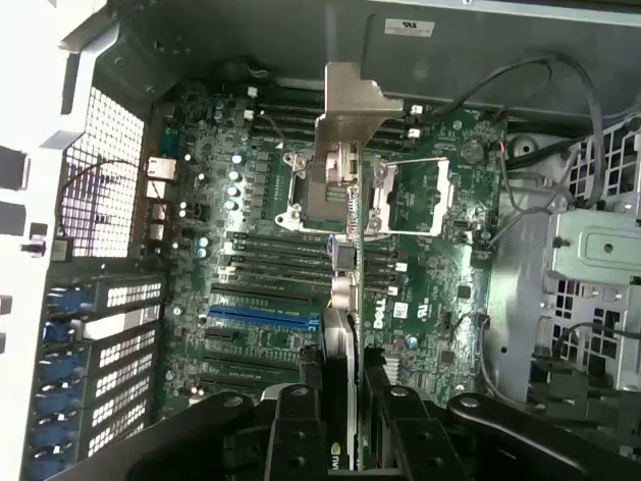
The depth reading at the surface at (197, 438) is 86 mm.
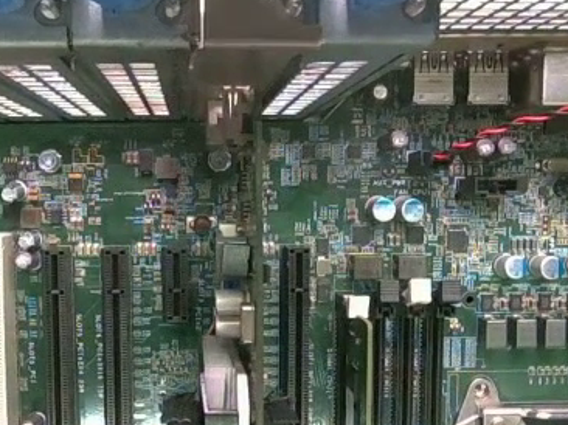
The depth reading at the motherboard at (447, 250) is 224 mm.
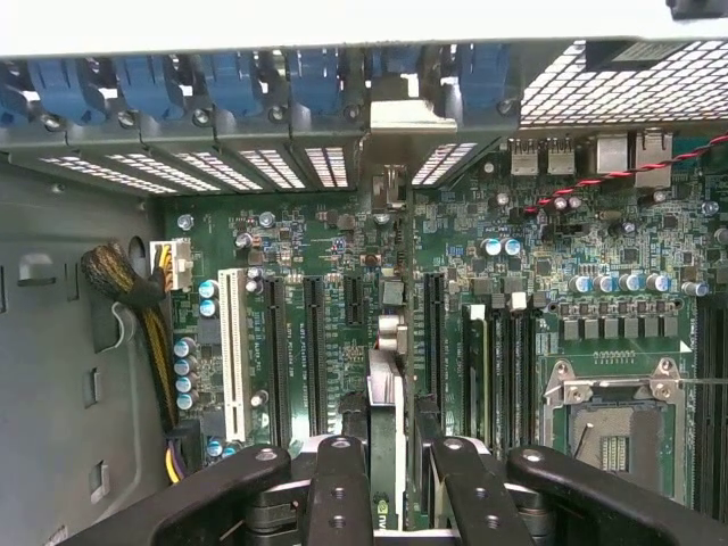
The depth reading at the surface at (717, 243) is 233 mm.
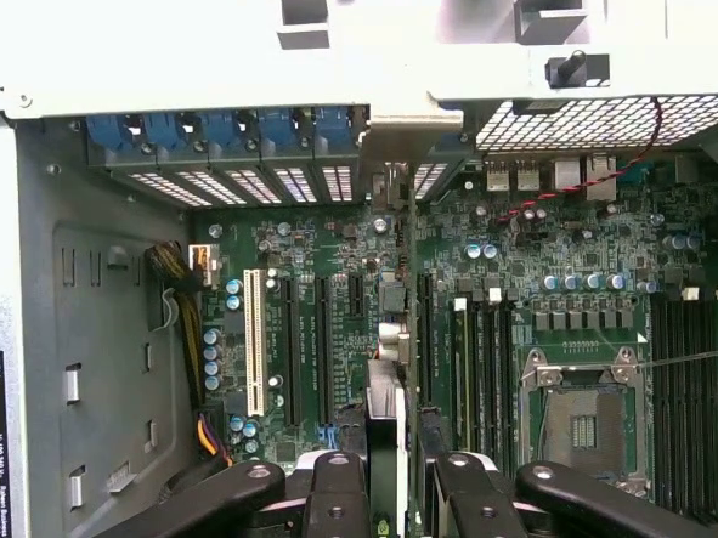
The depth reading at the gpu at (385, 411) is 137 mm.
